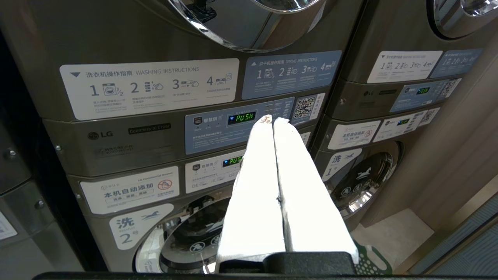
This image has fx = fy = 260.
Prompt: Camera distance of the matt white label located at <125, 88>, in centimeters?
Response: 41.4

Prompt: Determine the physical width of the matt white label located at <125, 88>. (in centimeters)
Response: 8.9

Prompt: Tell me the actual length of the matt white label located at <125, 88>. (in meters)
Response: 0.283

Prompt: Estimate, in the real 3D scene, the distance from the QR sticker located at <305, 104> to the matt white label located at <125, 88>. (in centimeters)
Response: 44.0

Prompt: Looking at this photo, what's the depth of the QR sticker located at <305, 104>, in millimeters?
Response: 677

